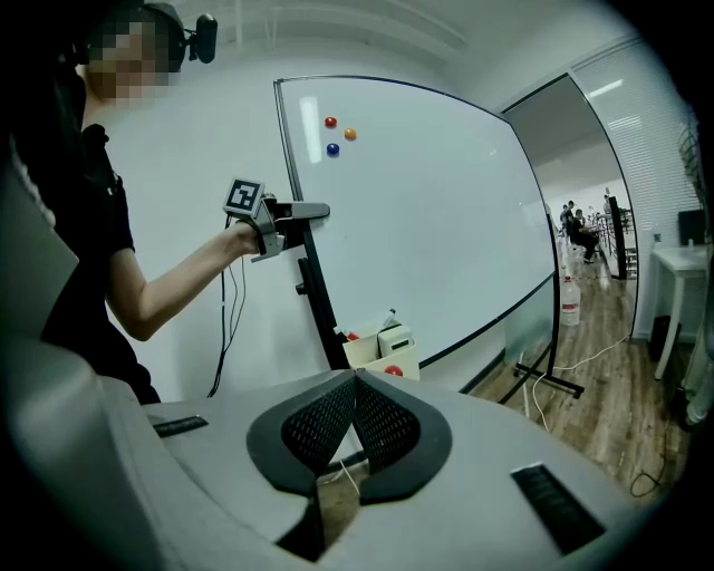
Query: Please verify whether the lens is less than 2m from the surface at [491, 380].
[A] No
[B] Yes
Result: [B]
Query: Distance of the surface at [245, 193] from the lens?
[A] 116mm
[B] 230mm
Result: [B]
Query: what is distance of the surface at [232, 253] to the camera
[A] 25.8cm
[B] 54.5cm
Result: [A]
